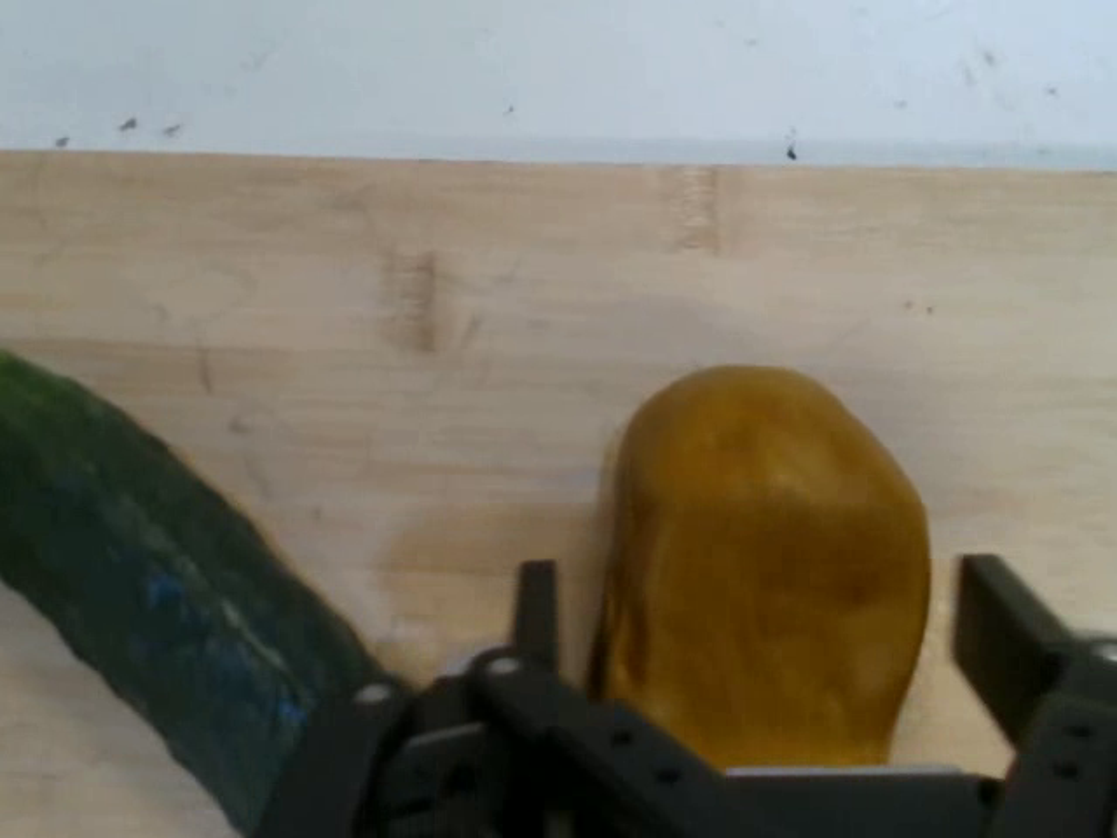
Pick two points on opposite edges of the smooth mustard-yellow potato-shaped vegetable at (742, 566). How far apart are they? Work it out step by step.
True span: about 5.6 cm
Edge pixels: (611, 550), (929, 591)
Apparent span = sqrt((929 - 611)^2 + (591 - 550)^2) = 321 px
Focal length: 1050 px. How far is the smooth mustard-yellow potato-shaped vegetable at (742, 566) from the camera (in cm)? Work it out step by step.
Distance = focal length * true span / apparent span = 1050 * 5.6 / 321 = 18.3 cm
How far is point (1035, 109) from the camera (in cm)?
25.1
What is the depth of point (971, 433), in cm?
23.8
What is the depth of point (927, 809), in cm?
10.3
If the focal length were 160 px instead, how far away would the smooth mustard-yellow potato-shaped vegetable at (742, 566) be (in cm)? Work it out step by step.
Distance = focal length * true span / apparent span = 160 * 5.6 / 321 = 2.8 cm
